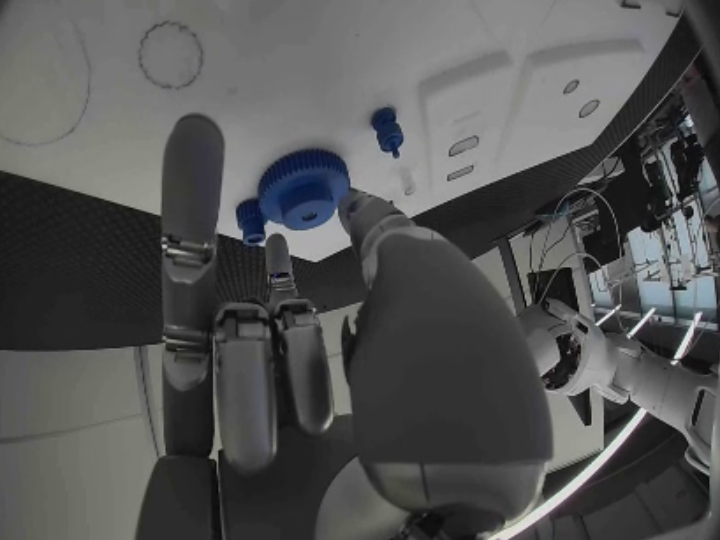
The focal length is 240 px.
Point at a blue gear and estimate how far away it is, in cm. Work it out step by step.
Position in the image: (303, 189)
Edges: (304, 150), (304, 229)
Apparent span = 229 - 150 = 79 px
Physical span: about 4.4 cm
Depth = focal length * physical span / apparent span = 240 * 4.4 / 79 = 13.4 cm
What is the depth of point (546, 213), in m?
0.450
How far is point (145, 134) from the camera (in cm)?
7.8
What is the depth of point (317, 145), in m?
0.127
